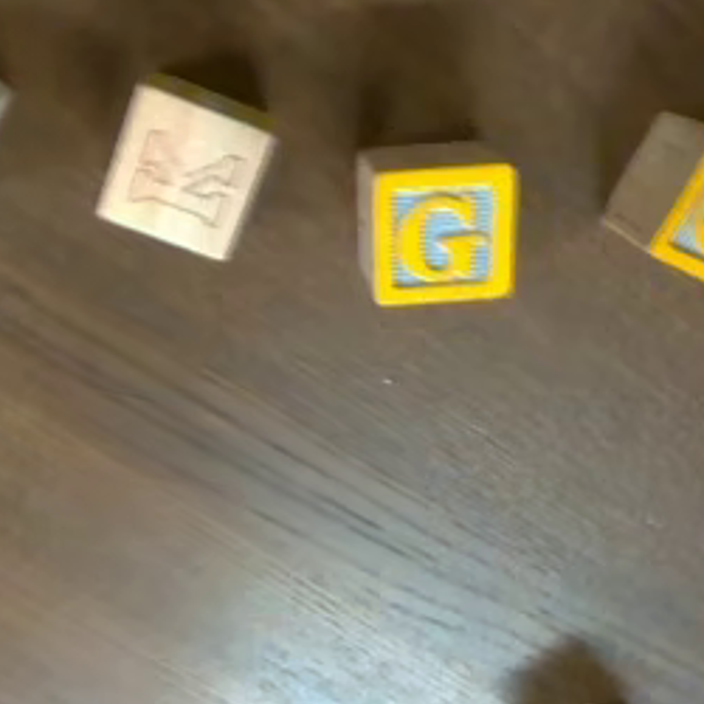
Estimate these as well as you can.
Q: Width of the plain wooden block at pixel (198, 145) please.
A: Approx. 3.1 centimeters.
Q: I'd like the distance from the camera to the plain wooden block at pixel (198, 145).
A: Approx. 19.4 centimeters.
